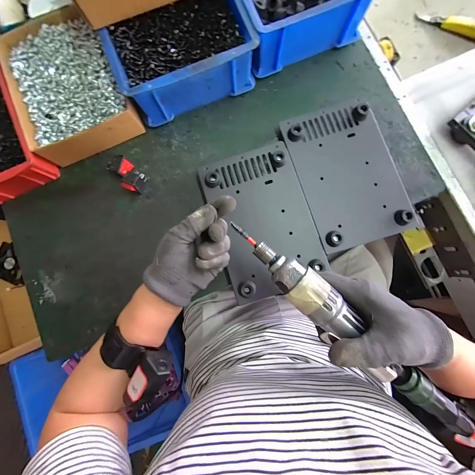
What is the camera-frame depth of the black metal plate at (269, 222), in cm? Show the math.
Edge pixels: (231, 157), (278, 293)
Physical size across the line of sight ≈ 22.9 cm
Apparent size = √((278 − 231)² + (293 − 157)²) = 144 px
Focal length ≈ 210 px
Distance = focal length × physical size ÷ apparent size = 210 × 22.9 ÷ 144 = 33.4 cm
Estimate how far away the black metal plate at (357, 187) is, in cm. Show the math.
Edge pixels: (323, 109), (372, 241)
Physical size across the line of sight ≈ 22.3 cm
Apparent size = √((372 − 323)² + (241 − 109)²) = 141 px
Distance = focal length × physical size ÷ apparent size = 210 × 22.3 ÷ 141 = 33.2 cm
